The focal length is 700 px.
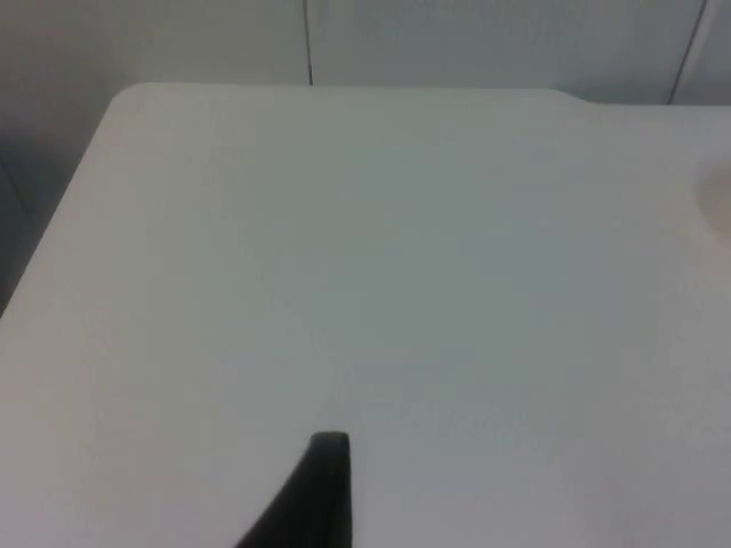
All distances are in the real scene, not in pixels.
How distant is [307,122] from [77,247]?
0.266m

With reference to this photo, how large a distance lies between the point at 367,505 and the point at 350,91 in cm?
48.0

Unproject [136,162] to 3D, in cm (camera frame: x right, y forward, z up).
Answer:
(-22.9, 69.1, 12.2)

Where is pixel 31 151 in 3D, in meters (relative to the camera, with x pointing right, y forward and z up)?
(-0.412, 0.860, 0.165)

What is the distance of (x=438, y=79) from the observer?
0.769m

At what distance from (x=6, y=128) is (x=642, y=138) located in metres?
0.716

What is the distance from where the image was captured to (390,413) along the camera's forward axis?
19.68 inches

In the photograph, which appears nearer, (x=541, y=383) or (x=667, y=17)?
(x=541, y=383)

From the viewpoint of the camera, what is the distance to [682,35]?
717 millimetres

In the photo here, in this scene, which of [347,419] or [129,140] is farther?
[129,140]

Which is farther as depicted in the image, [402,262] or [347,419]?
[402,262]

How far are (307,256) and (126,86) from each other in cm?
34.7

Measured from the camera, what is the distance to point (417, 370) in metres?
0.525

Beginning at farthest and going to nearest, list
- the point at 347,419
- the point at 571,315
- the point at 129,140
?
the point at 129,140, the point at 571,315, the point at 347,419

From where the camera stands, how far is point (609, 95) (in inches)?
30.49

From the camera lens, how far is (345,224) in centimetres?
63.2

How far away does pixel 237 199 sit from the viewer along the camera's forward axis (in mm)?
654

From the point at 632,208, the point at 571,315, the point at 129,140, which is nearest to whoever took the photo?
the point at 571,315

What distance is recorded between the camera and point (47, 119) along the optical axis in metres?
0.824

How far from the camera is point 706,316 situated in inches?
22.05

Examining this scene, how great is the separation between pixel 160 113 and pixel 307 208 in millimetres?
222

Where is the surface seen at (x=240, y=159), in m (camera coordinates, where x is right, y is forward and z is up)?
(-0.128, 0.696, 0.126)

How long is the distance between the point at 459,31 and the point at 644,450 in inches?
17.94
